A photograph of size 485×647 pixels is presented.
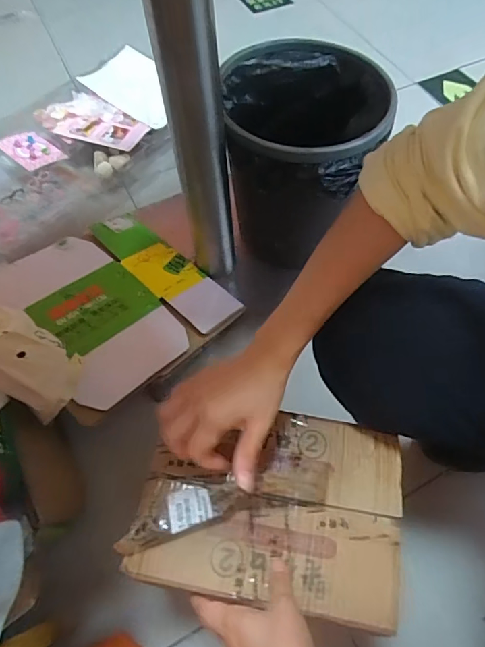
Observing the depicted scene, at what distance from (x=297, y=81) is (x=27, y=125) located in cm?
66.3

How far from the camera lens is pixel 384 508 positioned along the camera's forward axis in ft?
1.509

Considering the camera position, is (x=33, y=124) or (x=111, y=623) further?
(x=33, y=124)

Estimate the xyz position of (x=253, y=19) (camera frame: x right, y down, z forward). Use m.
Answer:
(0.036, -1.029, 1.457)

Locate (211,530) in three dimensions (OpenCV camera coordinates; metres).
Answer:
(-0.029, 0.197, 0.462)

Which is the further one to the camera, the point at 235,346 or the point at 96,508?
the point at 235,346

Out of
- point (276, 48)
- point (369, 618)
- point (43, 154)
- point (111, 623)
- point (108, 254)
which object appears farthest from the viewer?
point (43, 154)

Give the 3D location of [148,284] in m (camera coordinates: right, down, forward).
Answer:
(-0.166, -0.074, 0.817)

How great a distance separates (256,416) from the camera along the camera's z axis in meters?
0.412

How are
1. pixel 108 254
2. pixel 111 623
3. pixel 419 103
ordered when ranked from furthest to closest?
1. pixel 419 103
2. pixel 108 254
3. pixel 111 623

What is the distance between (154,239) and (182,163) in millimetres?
324

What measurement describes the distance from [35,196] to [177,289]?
1.218 feet

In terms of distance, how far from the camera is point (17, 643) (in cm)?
53.9

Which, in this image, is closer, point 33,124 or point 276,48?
point 276,48

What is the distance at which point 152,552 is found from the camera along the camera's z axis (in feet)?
1.497

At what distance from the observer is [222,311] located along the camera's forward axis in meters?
0.802

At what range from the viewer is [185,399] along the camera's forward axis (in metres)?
0.431

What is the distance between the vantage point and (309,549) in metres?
0.450

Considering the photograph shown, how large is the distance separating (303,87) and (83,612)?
0.820 m

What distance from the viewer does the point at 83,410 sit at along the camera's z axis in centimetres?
67.4

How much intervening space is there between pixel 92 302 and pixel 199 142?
33.0 centimetres

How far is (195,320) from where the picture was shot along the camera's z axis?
30.72 inches

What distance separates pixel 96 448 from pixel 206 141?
1.555 ft
